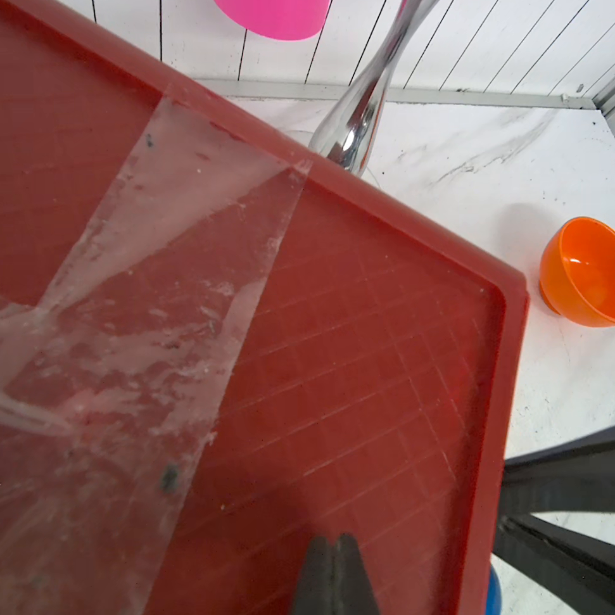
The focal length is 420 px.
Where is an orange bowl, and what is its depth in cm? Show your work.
Pixel: (591, 271)
Endpoints: (593, 218), (593, 327)
Span in pixels = 327 - 218 = 109 px
Physical span: about 11.6 cm
Depth = focal length * physical span / span in pixels = 420 * 11.6 / 109 = 44.7 cm
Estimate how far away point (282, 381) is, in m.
0.103
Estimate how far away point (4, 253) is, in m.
0.098
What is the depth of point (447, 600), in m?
0.097
